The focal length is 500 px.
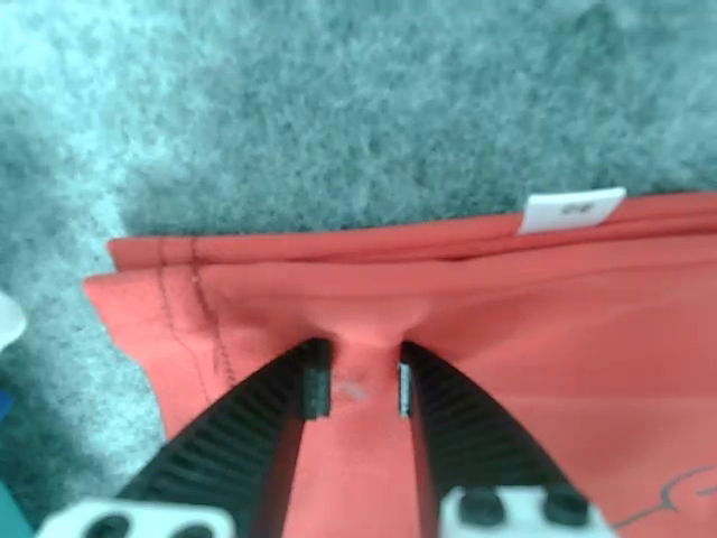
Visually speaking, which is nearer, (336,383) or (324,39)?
(324,39)

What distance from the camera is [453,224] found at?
0.110m

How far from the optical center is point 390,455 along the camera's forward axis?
142mm

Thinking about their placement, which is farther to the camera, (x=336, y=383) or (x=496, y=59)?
(x=336, y=383)

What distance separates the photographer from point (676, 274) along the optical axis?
11.3 cm

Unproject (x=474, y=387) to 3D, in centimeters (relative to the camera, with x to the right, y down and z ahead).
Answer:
(2.5, 2.5, 10.7)

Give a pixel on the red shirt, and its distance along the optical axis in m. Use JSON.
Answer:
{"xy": [471, 303], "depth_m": 0.117}

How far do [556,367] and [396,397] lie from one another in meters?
0.041

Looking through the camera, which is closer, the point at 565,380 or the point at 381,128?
the point at 381,128

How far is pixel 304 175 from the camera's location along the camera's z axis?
4.29 inches

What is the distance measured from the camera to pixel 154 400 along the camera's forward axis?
139 mm

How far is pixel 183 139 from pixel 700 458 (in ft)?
0.506

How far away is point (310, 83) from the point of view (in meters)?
0.099

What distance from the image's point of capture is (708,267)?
11.2 centimetres

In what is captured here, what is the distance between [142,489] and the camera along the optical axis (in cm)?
8.2

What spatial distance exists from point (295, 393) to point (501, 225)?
57mm

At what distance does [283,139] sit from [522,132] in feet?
0.164

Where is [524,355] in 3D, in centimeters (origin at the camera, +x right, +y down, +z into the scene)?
(4.1, 2.1, 12.5)

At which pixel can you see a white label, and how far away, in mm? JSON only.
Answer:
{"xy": [574, 209], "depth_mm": 106}
